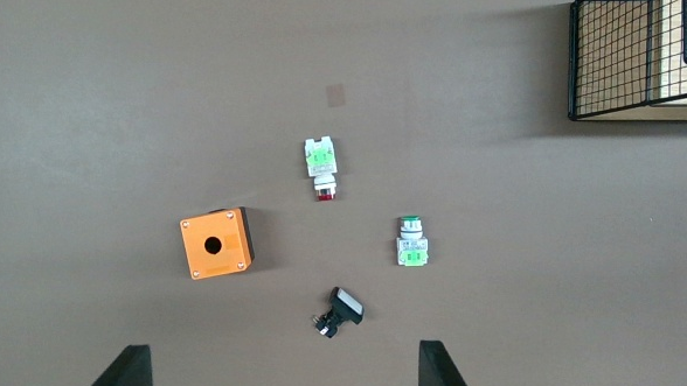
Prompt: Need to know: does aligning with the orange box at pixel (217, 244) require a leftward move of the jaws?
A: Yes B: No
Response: A

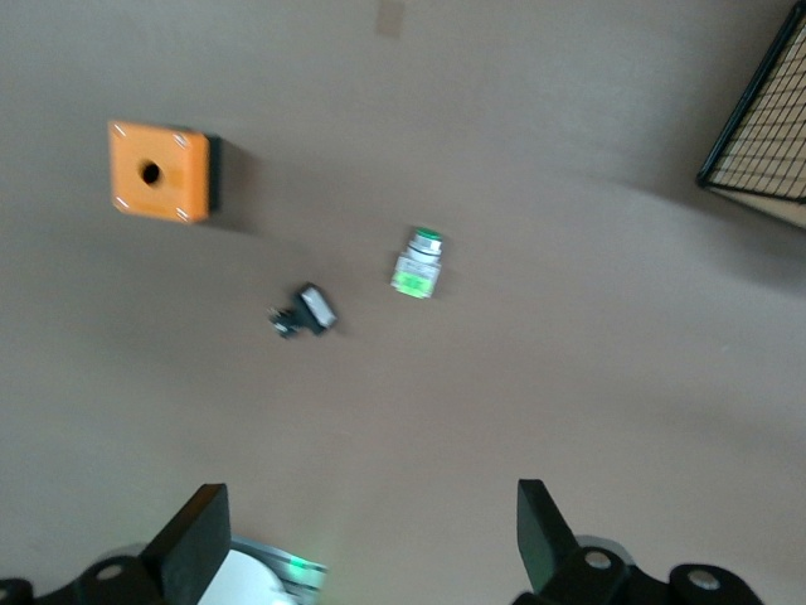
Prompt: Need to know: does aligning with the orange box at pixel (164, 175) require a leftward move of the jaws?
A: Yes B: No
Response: A

